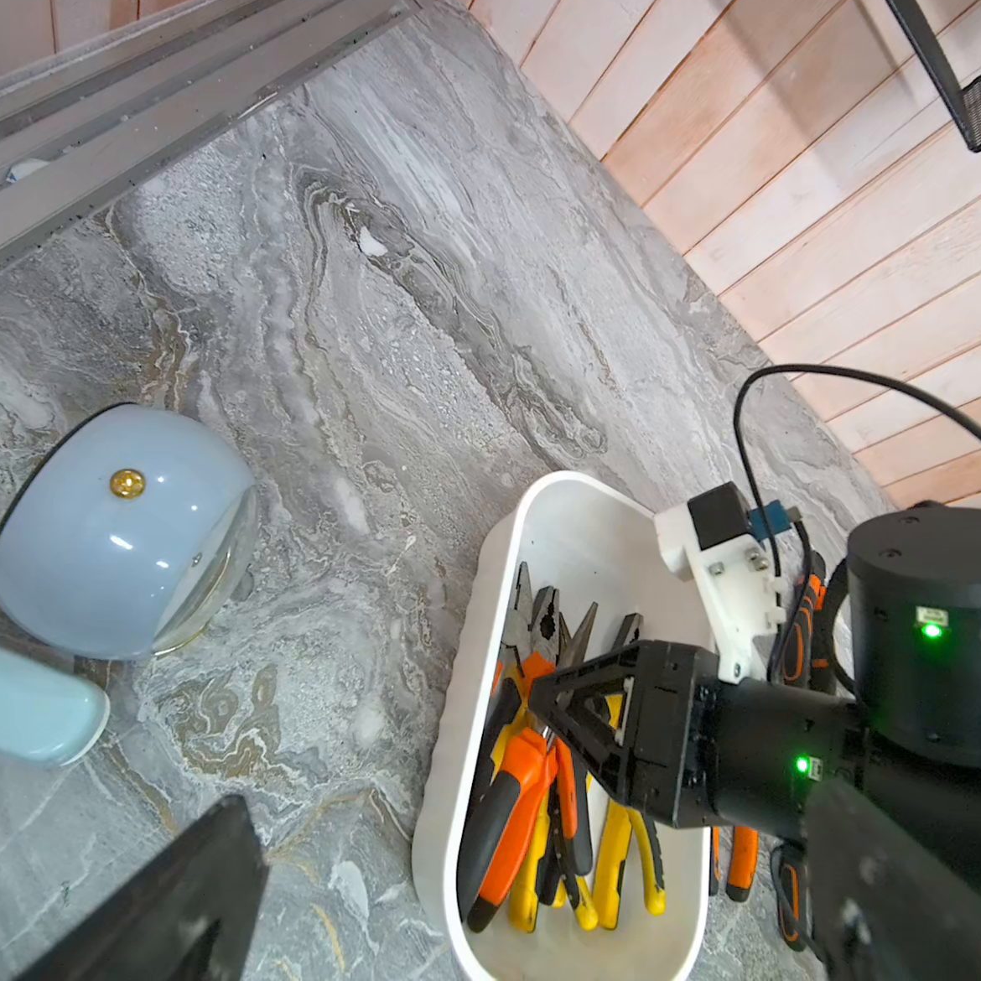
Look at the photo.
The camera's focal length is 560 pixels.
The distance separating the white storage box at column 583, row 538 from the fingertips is 0.301 m.
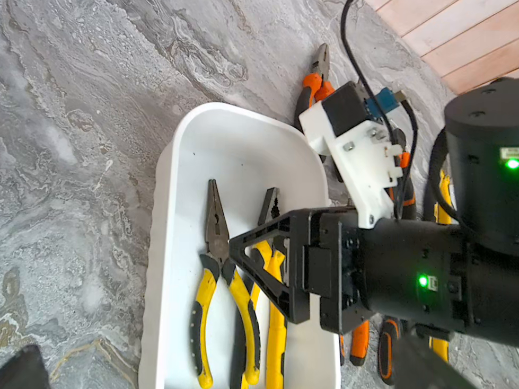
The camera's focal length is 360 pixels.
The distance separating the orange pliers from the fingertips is 0.379 m.
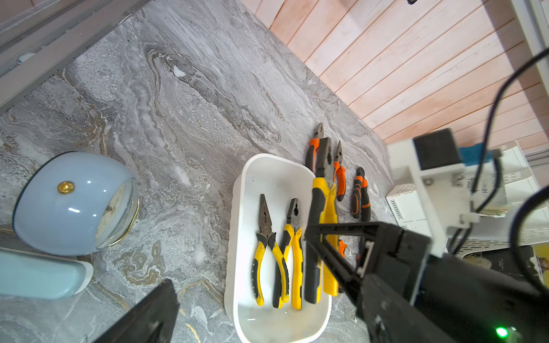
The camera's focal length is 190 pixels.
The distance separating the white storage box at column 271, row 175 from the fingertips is 0.277 m.
